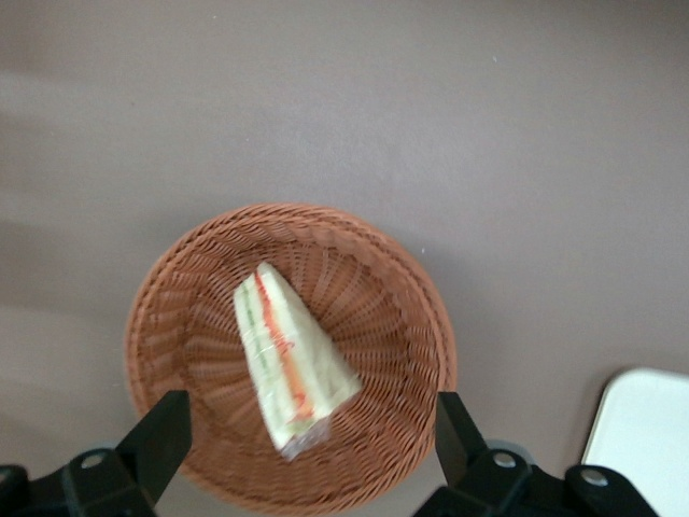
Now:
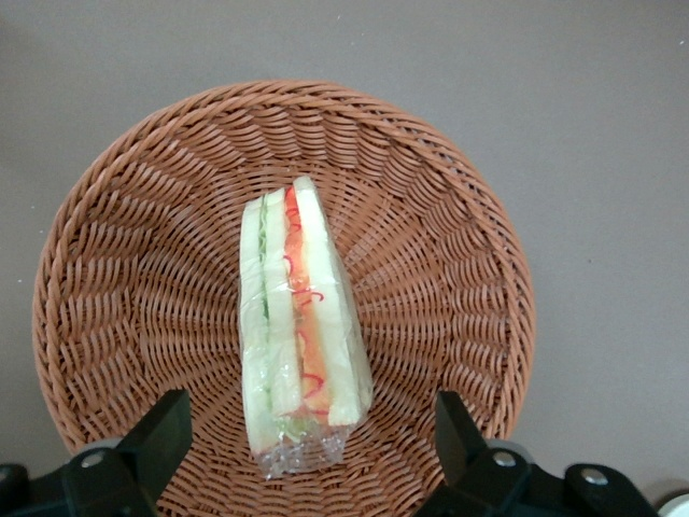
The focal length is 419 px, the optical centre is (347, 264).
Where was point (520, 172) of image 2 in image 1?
[412, 196]
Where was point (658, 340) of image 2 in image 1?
[556, 276]
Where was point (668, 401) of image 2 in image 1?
[579, 315]
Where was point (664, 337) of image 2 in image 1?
[560, 272]
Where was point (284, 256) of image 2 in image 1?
[265, 325]
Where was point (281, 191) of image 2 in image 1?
[252, 275]
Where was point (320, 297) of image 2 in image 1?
[292, 345]
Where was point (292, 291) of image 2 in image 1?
[275, 346]
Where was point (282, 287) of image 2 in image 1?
[269, 346]
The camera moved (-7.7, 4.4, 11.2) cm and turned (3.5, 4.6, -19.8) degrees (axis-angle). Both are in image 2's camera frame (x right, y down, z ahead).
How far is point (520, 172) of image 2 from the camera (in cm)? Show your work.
Same point in image 1: (412, 196)
Lens distortion: small
Without the rotation = (412, 196) rotated by (-3.5, -4.6, 19.8) degrees = (393, 242)
Shift in x = 393 - 520 = -127 px
Pixels from centre = 393 - 347 = 46 px
Depth = (focal length * move right - pixels from centre * move ahead) / shift = (419 * (-7.7) - 46 * 11.2) / (-127) = (-3226.3 - 515.2) / (-127) = -3741.5 / (-127) = 29.5 cm
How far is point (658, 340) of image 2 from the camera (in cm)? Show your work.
Same point in image 1: (556, 276)
Lens distortion: small
Without the rotation = (556, 276) rotated by (-3.5, -4.6, 19.8) degrees = (498, 363)
Shift in x = 498 - 658 = -160 px
Pixels from centre = 498 - 347 = 151 px
Depth = (focal length * move right - pixels from centre * move ahead) / shift = (419 * (-7.7) - 151 * 11.2) / (-160) = (-3226.3 - 1691.2) / (-160) = -4917.5 / (-160) = 30.7 cm
